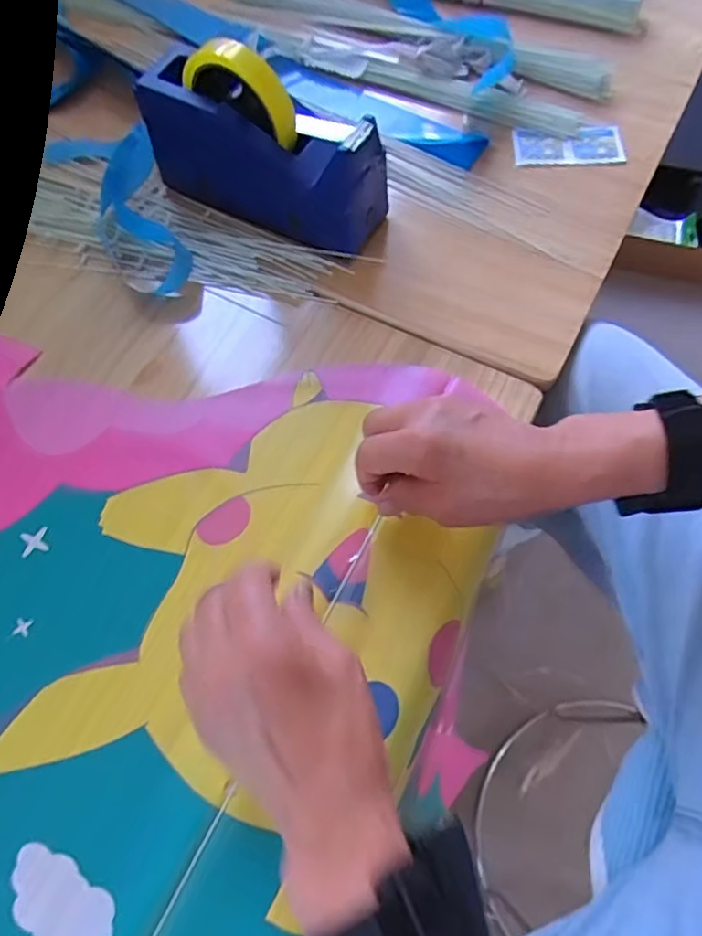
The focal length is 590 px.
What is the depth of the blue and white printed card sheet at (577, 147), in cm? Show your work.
Edge pixels: (513, 148), (624, 145)
Physical span ≈ 10.5 cm
Apparent span = √((624 − 513)² + (148 − 145)²) = 111 px
Distance = focal length × physical span ÷ apparent span = 590 × 10.5 ÷ 111 = 55.8 cm
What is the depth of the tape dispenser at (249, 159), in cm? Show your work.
Edge pixels: (139, 109), (388, 200)
Physical span ≈ 21.7 cm
Apparent span = √((388 − 139)² + (200 − 109)²) = 265 px
Distance = focal length × physical span ÷ apparent span = 590 × 21.7 ÷ 265 = 48.3 cm
